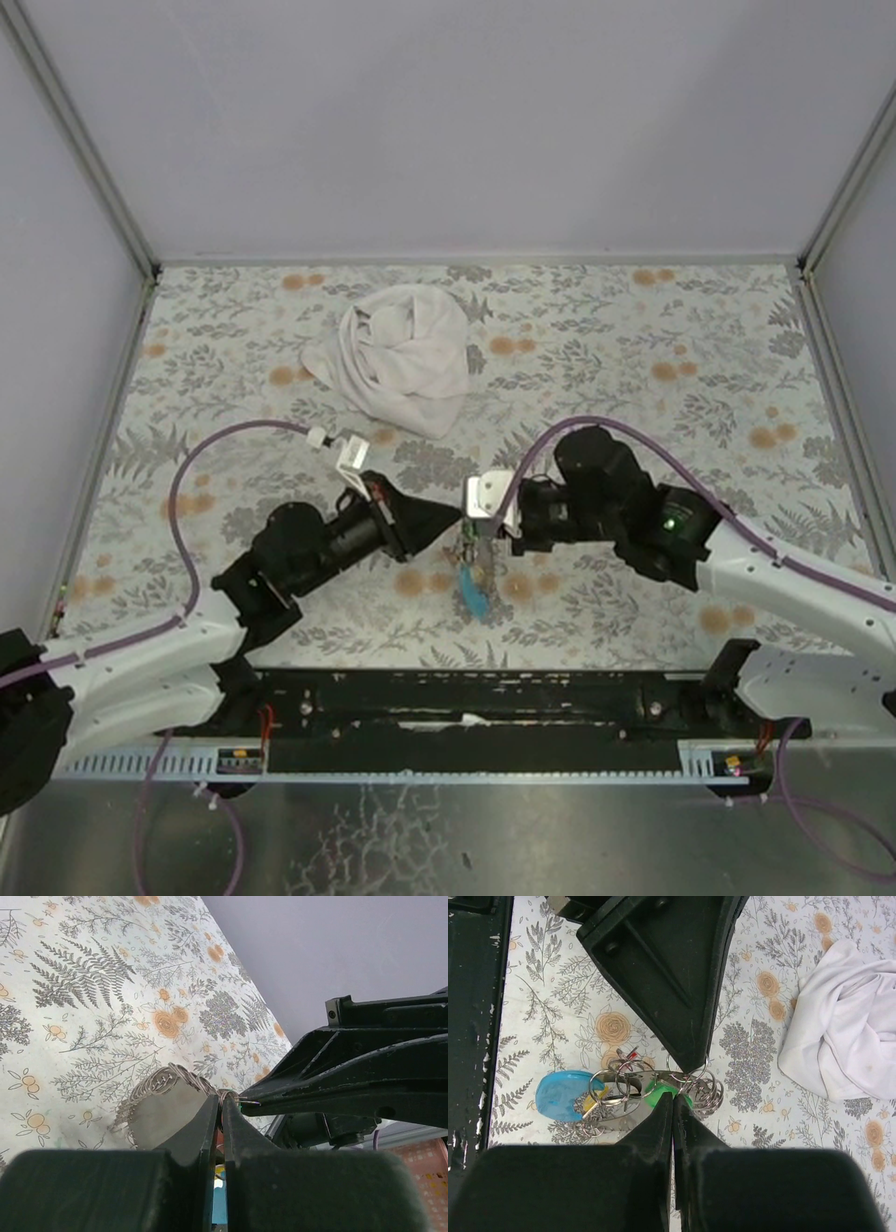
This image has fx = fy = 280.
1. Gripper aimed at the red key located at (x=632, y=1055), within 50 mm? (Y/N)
N
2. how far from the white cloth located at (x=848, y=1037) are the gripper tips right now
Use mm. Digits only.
359
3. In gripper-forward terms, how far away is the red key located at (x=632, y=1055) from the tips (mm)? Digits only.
126
